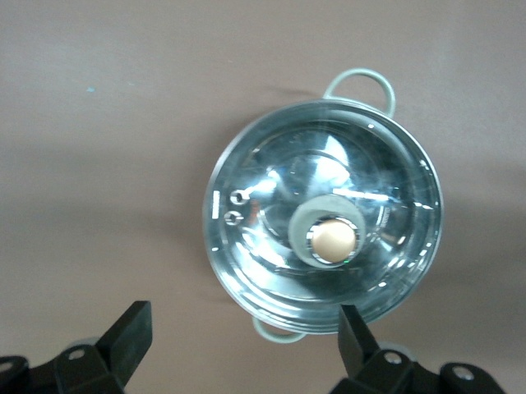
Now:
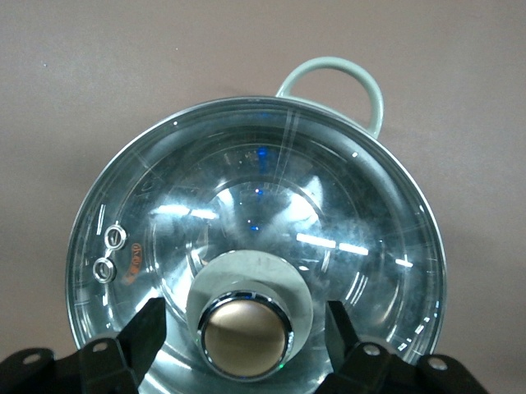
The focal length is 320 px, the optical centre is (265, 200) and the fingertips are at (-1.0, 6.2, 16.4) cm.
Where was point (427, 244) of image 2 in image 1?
[430, 187]
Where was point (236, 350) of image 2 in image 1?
[330, 248]
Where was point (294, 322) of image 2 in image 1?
[358, 231]
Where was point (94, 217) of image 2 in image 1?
[220, 187]
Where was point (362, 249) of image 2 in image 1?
[383, 196]
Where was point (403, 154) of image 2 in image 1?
[405, 123]
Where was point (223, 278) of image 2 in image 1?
[313, 213]
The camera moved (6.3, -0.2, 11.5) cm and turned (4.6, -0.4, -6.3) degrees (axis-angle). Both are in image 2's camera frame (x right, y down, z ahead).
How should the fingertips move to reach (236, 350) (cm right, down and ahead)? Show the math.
Match in image 1: (330, 248)
Lens distortion: small
With the camera's turn undone = (330, 248) rotated by (-4.6, 0.4, 6.3) degrees = (326, 282)
Shift in x = 326 - 236 = 90 px
Pixels from centre = 326 - 265 = 61 px
Depth = (focal length · move right - pixels from centre · move ahead) / shift = (320 · 6.3 - 61 · 11.5) / 90 = (2016 - 701.5) / 90 = 1314.5 / 90 = 14.6 cm
Right of the camera = (x - centre x) · depth / focal length = (236 - 265) · 14.6 / 320 = -1.3 cm
Down from the camera = (y - centre y) · depth / focal length = (350 - 200) · 14.6 / 320 = 6.8 cm
Offset = (right, down, depth) - fingertips = (-1.3, 6.8, 14.6) - (-1.0, 6.2, 16.4) = (-0.3, 0.6, -1.8) cm
Would closing now pinch that exact spot? yes
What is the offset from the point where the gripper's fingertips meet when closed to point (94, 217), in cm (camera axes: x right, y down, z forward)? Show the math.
Match in image 1: (220, 187)
Lens distortion: small
With the camera's turn undone = (220, 187) rotated by (-4.6, 0.4, 6.3) degrees = (223, 208)
Shift in x = 223 - 94 = 129 px
Pixels from centre = 223 - 265 = -42 px
Depth = (focal length · move right - pixels from centre · move ahead) / shift = (320 · 6.3 - (-42) · 11.5) / 129 = (2016 - (-483)) / 129 = 2499 / 129 = 19.4 cm
Right of the camera = (x - centre x) · depth / focal length = (94 - 265) · 19.4 / 320 = -10.4 cm
Down from the camera = (y - centre y) · depth / focal length = (217 - 200) · 19.4 / 320 = 1.0 cm
Offset = (right, down, depth) - fingertips = (-10.4, 1.0, 19.4) - (-1.0, 6.2, 16.4) = (-9.4, -5.2, 3.0) cm
Would closing now pinch that exact spot? no
